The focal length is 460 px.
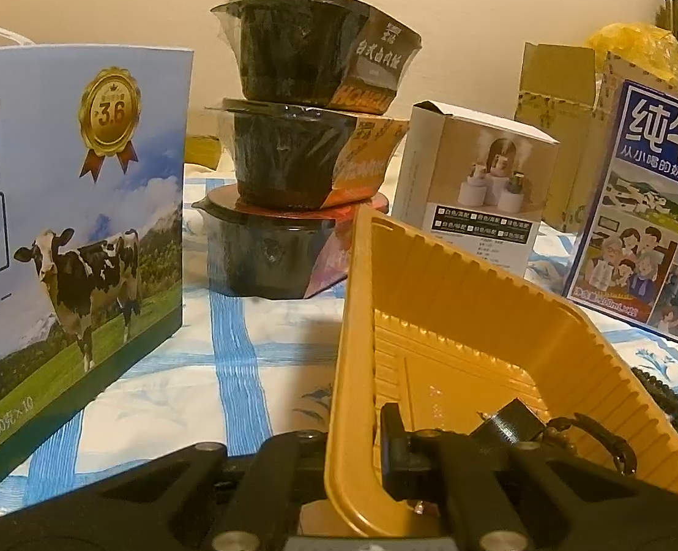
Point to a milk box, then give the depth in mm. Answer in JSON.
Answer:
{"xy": [34, 255], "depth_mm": 183}

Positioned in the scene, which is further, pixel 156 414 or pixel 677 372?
pixel 677 372

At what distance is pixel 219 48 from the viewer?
1015 millimetres

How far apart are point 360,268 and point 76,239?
15.0cm

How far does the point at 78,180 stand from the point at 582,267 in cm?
51.7

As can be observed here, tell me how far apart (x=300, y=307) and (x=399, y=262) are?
0.104 meters

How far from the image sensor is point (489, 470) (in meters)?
0.079

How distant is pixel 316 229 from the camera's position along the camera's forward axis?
373 millimetres

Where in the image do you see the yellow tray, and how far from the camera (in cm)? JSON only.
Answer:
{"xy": [443, 330], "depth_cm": 34.4}

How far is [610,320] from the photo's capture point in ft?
1.559

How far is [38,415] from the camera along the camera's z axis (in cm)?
19.9

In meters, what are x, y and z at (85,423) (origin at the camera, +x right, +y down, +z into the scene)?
(-0.150, 0.083, 0.226)

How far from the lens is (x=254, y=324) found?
0.354 meters

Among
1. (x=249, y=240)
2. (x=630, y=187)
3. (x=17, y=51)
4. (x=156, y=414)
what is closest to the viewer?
(x=17, y=51)

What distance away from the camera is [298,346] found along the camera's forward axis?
0.336 m

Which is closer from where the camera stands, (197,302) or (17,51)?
(17,51)

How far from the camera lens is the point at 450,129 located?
1.340 ft

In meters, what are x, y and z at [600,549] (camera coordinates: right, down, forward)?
(0.037, 0.039, 0.048)

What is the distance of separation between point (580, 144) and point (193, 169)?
74.9 cm
